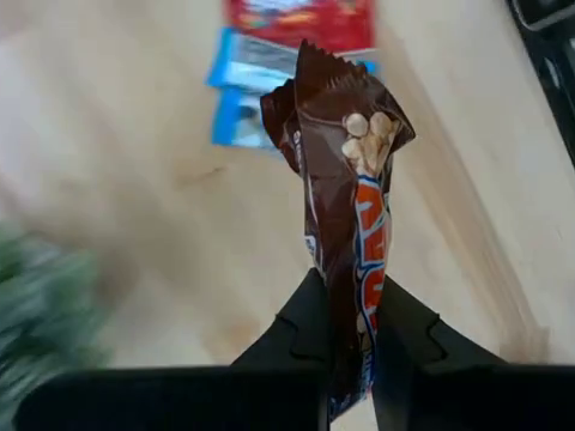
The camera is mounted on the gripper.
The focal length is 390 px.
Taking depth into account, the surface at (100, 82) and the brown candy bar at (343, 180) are 21.0 centimetres apart.
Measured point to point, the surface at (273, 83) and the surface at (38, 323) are 16.3 centimetres apart.
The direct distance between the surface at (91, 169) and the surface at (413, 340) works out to 23.3 centimetres.
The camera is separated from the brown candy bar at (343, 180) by 7.8 centimetres.
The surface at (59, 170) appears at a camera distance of 24.4 centimetres.
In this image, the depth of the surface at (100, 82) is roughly 23.4 centimetres.
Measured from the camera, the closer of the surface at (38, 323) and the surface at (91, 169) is the surface at (38, 323).
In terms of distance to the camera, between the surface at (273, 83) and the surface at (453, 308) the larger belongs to the surface at (453, 308).
